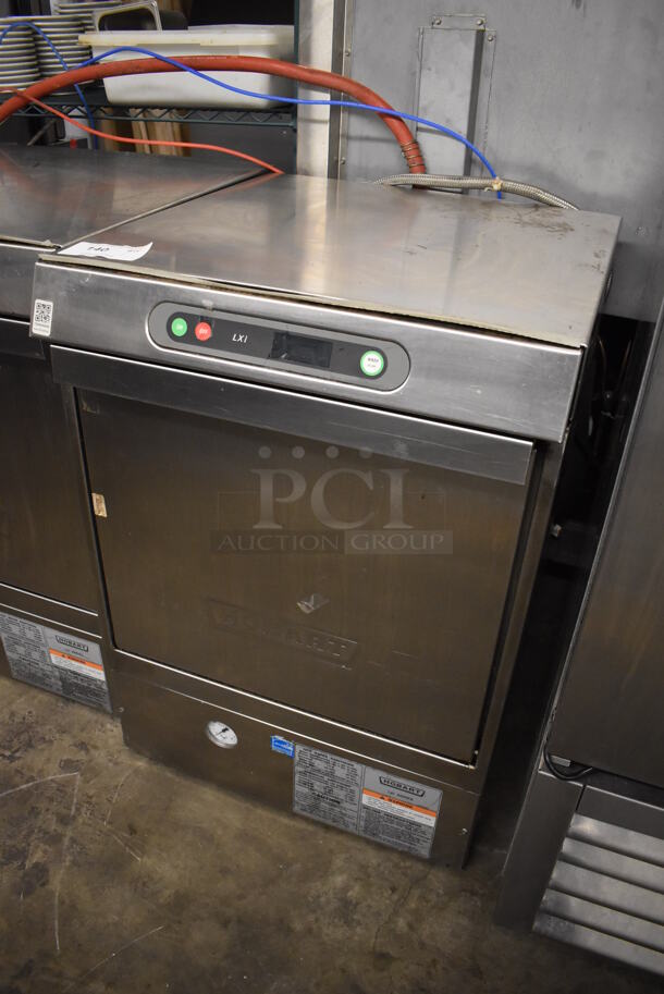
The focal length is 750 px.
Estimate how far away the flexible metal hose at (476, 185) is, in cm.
128.8
